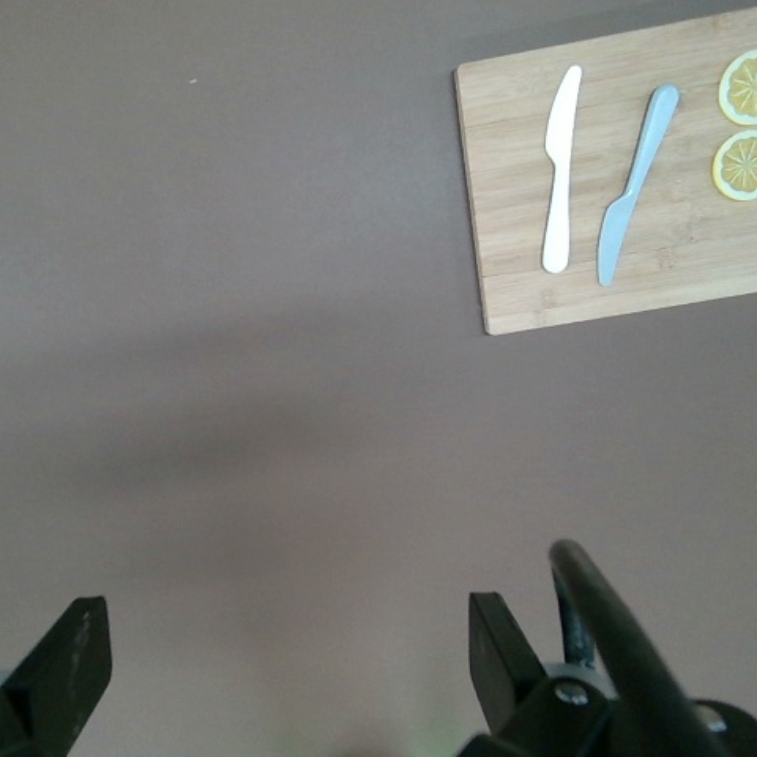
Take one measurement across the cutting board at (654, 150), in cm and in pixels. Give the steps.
True size ≈ 24.0 cm
Endpoints: (635, 31), (680, 304)
Size in pixels = √((680 − 635)² + (304 − 31)²) = 277 px
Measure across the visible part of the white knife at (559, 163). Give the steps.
True size ≈ 16.6 cm
Endpoints: (552, 272), (565, 75)
Size in pixels = √((565 − 552)² + (272 − 75)²) = 197 px
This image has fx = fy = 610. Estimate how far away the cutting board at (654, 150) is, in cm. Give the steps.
Distance from the camera = focal length × true size / size in pixels = 610 × 24.0 / 277 = 52.9 cm
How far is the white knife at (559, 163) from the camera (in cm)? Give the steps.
Distance from the camera = focal length × true size / size in pixels = 610 × 16.6 / 197 = 51.4 cm
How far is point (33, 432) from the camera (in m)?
0.613
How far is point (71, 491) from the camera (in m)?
0.625
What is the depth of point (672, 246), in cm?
55.0
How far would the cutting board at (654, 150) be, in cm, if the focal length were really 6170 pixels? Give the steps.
Distance from the camera = focal length × true size / size in pixels = 6170 × 24.0 / 277 = 534.6 cm
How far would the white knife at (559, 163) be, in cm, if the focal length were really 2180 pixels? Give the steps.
Distance from the camera = focal length × true size / size in pixels = 2180 × 16.6 / 197 = 183.7 cm
